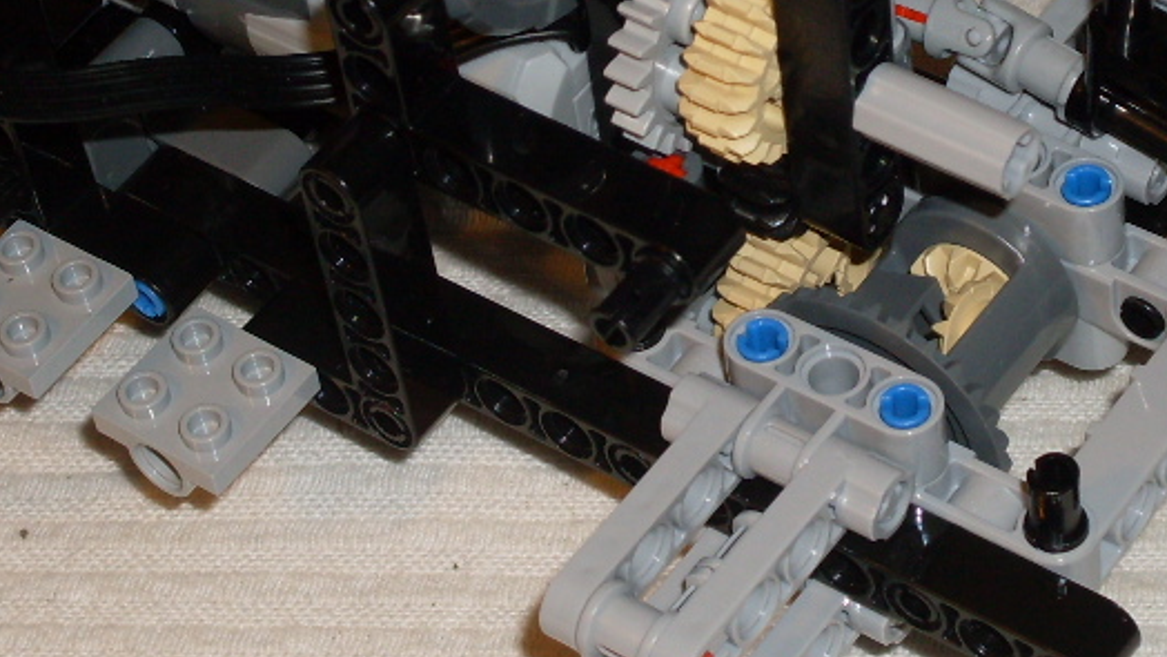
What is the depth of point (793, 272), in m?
0.456
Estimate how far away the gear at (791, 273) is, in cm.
46.0
